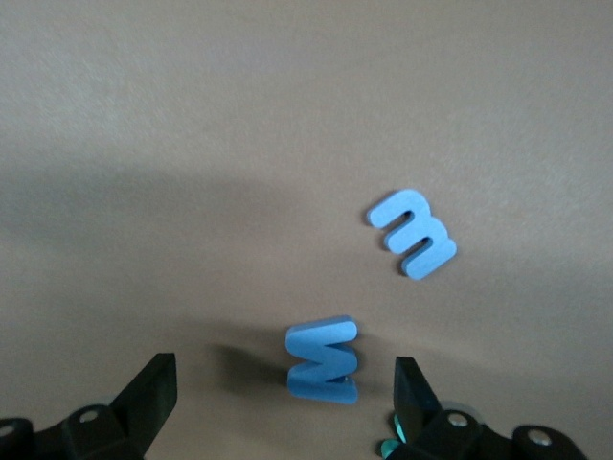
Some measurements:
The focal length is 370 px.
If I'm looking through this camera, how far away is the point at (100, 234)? Close to 16.2cm.
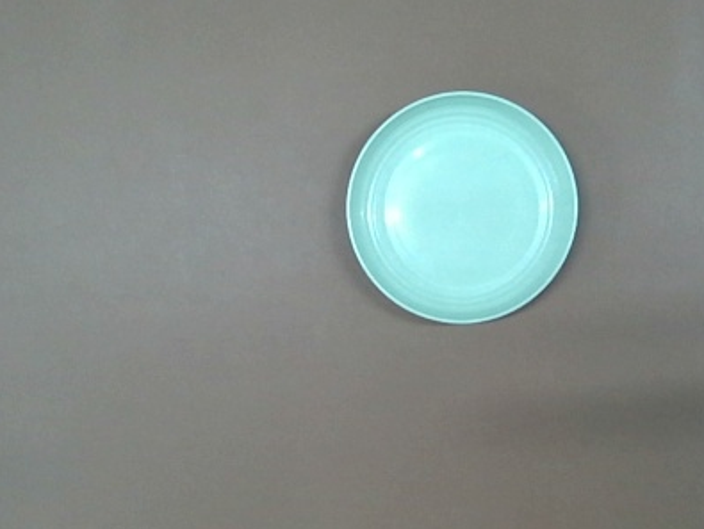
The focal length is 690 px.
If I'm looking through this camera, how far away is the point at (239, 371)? Close to 64.5cm.
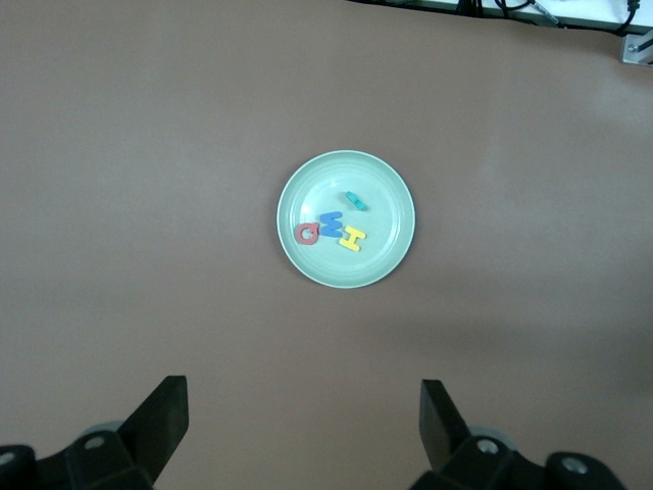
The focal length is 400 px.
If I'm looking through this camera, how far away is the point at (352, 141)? Close to 59.3cm.
